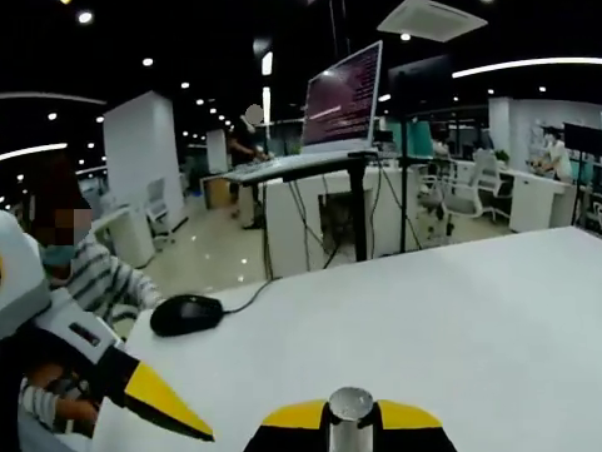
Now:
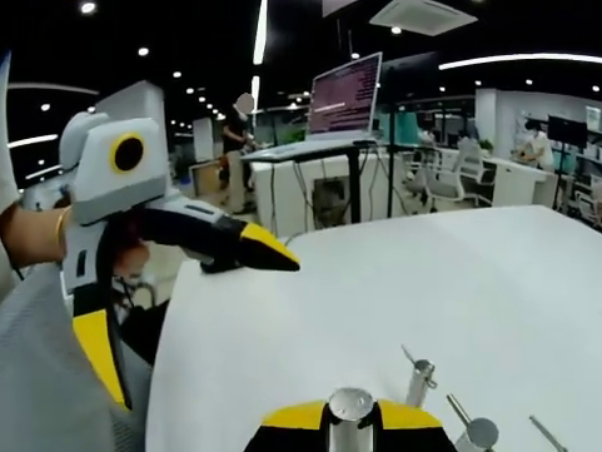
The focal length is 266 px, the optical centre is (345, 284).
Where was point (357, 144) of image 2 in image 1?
[355, 157]
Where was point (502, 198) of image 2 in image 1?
[520, 212]
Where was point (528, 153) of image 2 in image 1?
[545, 163]
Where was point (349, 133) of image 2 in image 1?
[347, 143]
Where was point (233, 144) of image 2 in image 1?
[242, 157]
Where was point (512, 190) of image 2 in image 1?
[531, 204]
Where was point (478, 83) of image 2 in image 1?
[491, 91]
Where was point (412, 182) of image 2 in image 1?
[427, 196]
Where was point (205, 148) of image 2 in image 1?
[219, 159]
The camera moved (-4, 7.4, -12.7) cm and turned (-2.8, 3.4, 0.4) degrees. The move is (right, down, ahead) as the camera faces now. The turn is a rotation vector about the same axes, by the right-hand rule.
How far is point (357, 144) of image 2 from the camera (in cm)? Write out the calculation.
In image 1: (355, 157)
Lens distortion: too large to triangulate
Depth by eye ≈ 54.5 cm
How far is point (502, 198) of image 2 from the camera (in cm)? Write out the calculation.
In image 1: (520, 212)
Lens distortion: too large to triangulate
Depth by eye ≈ 296.9 cm
